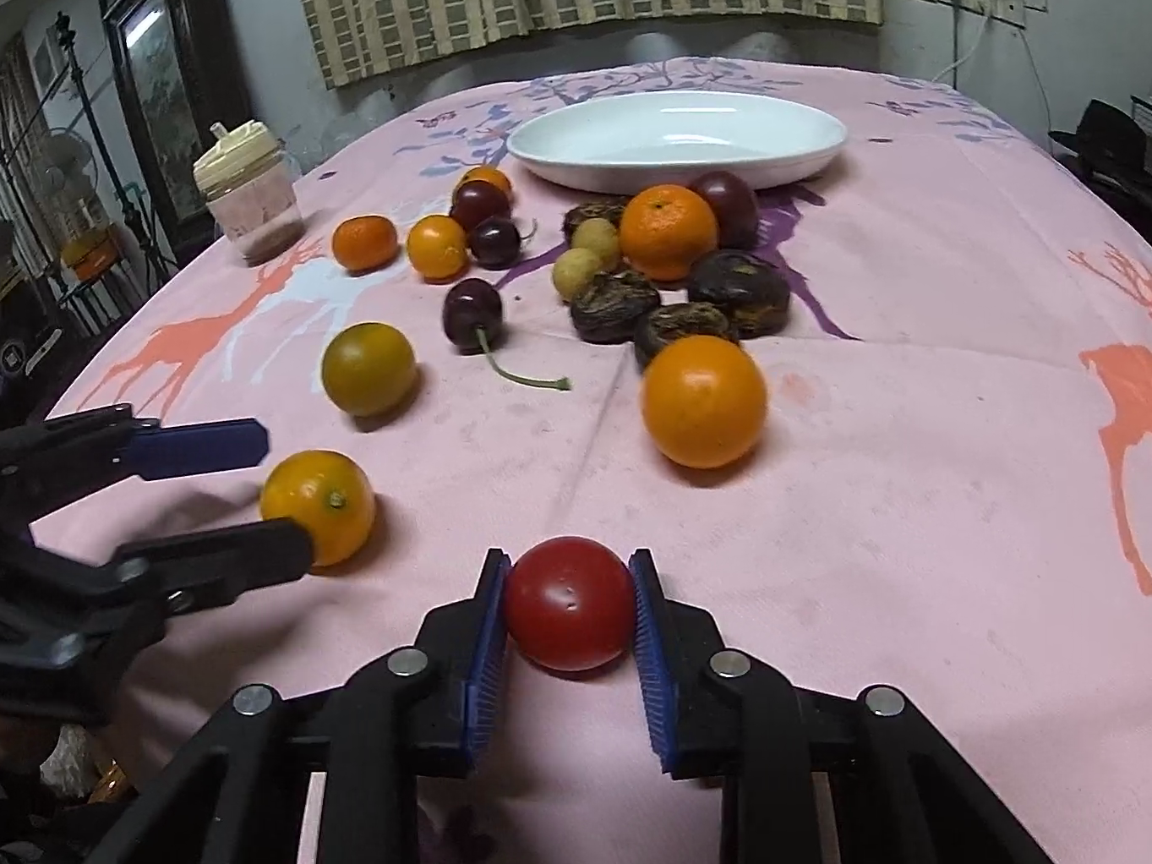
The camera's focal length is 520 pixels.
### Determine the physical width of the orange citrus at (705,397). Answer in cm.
3.5 cm

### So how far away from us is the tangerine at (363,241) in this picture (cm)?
29.2 cm

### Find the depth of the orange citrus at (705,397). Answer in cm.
13.3 cm

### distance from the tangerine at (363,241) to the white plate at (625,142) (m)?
0.237 m

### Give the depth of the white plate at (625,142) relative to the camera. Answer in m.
0.389 m

